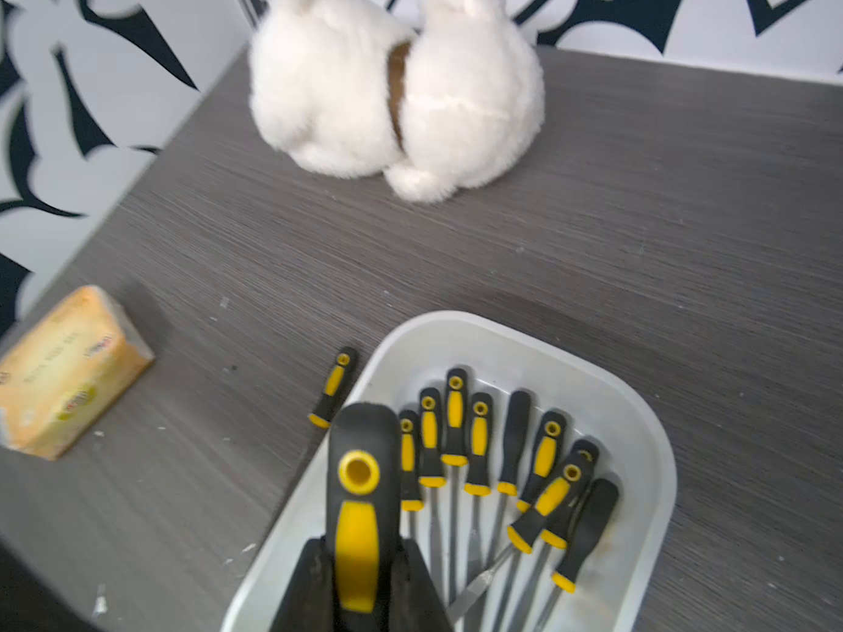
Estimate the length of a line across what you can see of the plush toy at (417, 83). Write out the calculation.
Real size ≈ 22.2 cm
Edge pixels: (251, 67), (543, 96)
Size in pixels = √((543 - 251)² + (96 - 67)²) = 293 px
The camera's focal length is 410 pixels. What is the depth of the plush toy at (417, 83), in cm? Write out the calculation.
Depth = focal length · real size / size in pixels = 410 · 22.2 / 293 = 31.1 cm
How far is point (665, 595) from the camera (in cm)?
22.5
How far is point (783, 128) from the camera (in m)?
0.314
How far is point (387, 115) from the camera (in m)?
0.315
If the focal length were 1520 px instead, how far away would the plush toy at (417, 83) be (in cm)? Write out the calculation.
Depth = focal length · real size / size in pixels = 1520 · 22.2 / 293 = 115.2 cm
